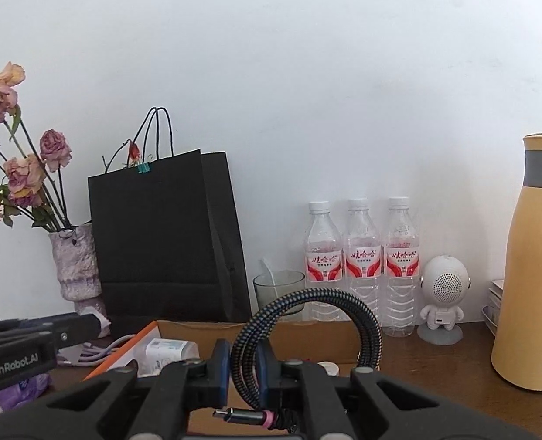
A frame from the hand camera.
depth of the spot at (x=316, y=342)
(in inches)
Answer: 16.7
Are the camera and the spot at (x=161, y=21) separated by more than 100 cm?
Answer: No.
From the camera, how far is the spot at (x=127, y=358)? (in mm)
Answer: 379
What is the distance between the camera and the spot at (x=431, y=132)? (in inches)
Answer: 18.5
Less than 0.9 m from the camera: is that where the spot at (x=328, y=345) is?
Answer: Yes.
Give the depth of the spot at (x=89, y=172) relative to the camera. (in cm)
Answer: 62.7
